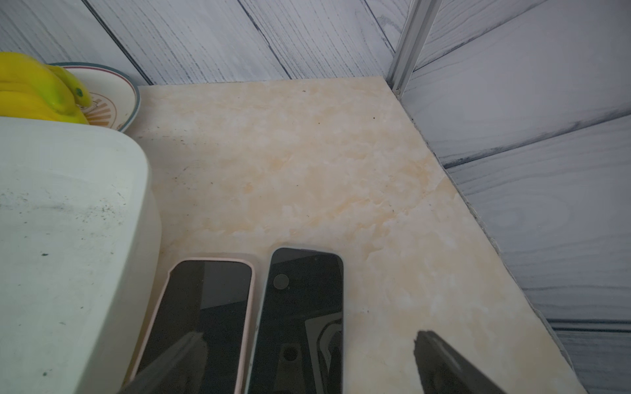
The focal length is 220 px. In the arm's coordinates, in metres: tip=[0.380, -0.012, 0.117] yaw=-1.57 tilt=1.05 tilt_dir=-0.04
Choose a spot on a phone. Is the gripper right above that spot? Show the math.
Phone: at (296, 361)
Where the gripper would land: (303, 346)
Offset right in the image ≈ -0.004 m
Offset up in the image ≈ -0.009 m
Image right, in the arm's axes = (cos(yaw), sin(yaw)) = (cos(-1.57), sin(-1.57)) = (0.001, -1.000)
Image up, in the arm's axes = (-sin(yaw), cos(yaw)) = (1.000, 0.001)
Move = offset right × image right + offset up × image up = -0.004 × (0.001, -1.000) + (-0.009) × (1.000, 0.001) = (-0.009, 0.004) m
Target = tip + move = (0.380, -0.012) + (-0.009, 0.004) = (0.371, -0.008) m
Length of the move = √((-0.009)² + 0.004²) = 0.010 m
Lined up (within 0.02 m)? 0.010 < 0.02, so yes
